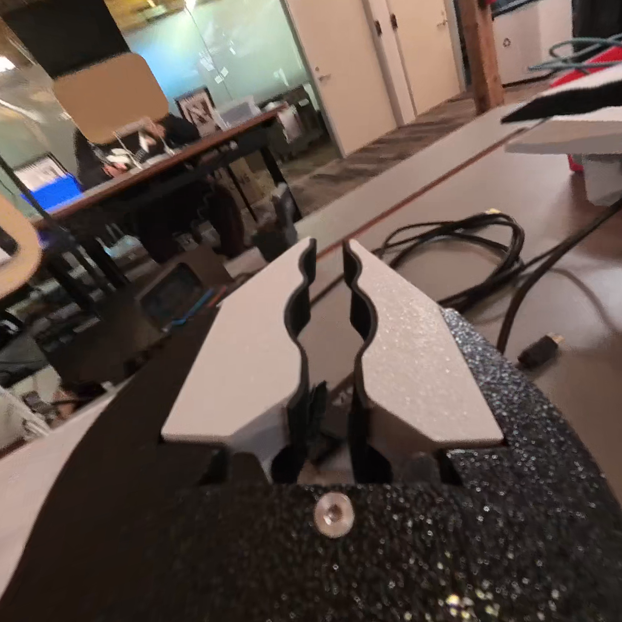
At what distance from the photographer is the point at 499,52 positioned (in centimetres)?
350.6

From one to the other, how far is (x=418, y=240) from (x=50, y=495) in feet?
1.22

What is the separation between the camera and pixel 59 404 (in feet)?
1.42

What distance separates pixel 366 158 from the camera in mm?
3610

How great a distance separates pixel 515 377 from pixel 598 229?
30.1cm

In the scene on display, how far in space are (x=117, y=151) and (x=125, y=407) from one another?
197.3 centimetres

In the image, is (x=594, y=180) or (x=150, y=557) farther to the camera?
(x=594, y=180)

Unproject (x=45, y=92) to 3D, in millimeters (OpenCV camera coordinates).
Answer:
(-2284, -1913, 2925)

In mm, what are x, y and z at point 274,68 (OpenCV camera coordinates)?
(-380, -2599, 3424)

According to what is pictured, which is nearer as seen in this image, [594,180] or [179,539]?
[179,539]

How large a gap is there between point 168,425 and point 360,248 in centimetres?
8.2

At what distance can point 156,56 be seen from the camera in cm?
301.6

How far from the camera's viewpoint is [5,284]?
293 mm

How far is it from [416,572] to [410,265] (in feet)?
1.09

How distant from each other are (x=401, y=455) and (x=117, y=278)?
2.02m

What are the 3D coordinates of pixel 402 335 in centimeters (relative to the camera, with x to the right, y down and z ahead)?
(2.3, 0.5, 8.6)

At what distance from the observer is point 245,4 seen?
3.12 metres

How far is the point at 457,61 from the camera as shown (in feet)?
13.84

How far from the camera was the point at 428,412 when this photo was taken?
0.07 metres

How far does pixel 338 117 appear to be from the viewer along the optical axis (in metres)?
3.85
